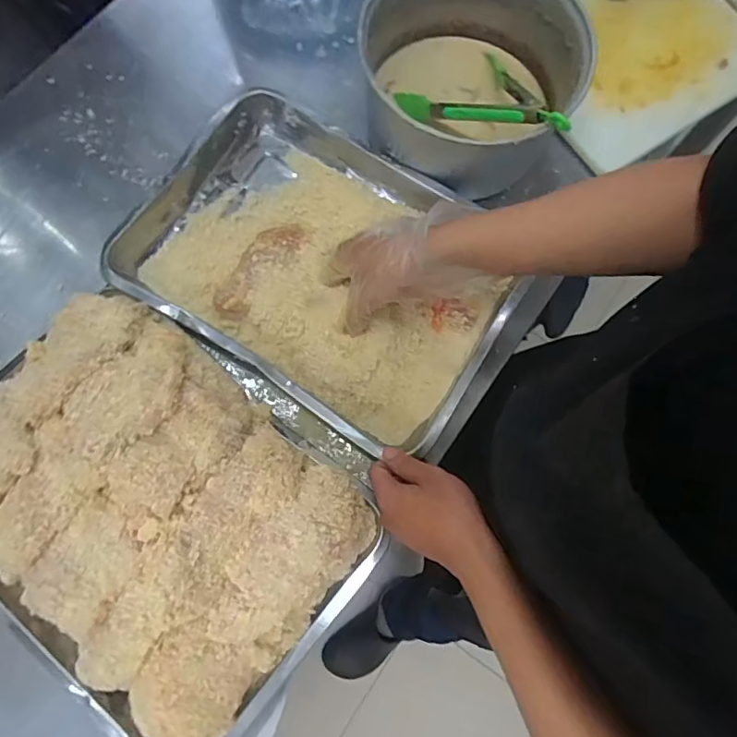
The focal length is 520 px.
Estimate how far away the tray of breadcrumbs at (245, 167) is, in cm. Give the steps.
Edge pixels: (171, 169), (476, 373)
Physical size ≈ 38.2 cm
Size in pixels = √((476 − 171)² + (373 − 169)²) = 367 px
Distance from the camera = focal length × physical size ÷ size in pixels = 520 × 38.2 ÷ 367 = 54.1 cm
